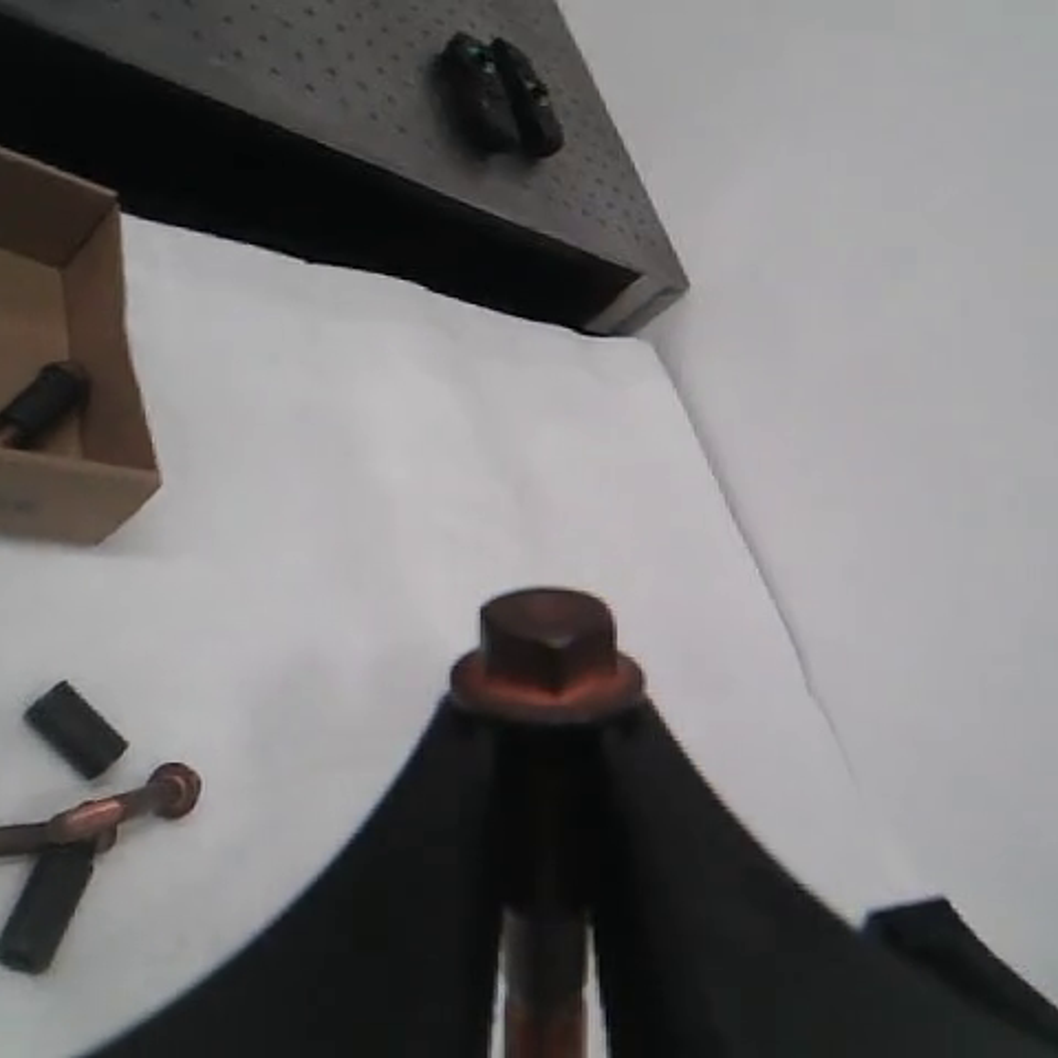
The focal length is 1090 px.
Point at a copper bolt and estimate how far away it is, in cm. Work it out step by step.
Pixel: (168, 794)
Endpoints: (60, 843), (200, 777)
Size in pixels = √((200 − 60)² + (843 − 777)²) = 155 px
Real size ≈ 5.8 cm
Distance = focal length × real size ÷ size in pixels = 1090 × 5.8 ÷ 155 = 40.8 cm
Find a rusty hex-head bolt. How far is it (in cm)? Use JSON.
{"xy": [545, 666], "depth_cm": 10.6}
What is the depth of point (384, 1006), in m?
0.063
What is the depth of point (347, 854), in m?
0.084
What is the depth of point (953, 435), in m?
0.780
